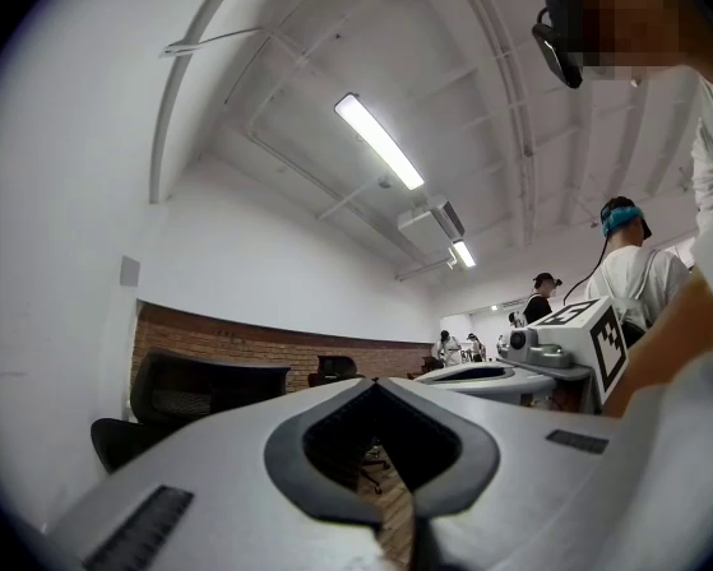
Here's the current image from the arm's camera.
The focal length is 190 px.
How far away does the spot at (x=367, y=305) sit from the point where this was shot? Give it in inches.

around 130.5 in

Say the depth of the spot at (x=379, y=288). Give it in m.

around 3.668 m

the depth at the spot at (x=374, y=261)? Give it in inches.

around 148.0 in

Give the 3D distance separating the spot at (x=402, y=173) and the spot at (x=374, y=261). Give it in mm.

around 2033 mm

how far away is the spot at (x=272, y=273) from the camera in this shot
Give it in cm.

around 219.5 cm

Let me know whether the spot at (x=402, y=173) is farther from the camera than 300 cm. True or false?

false

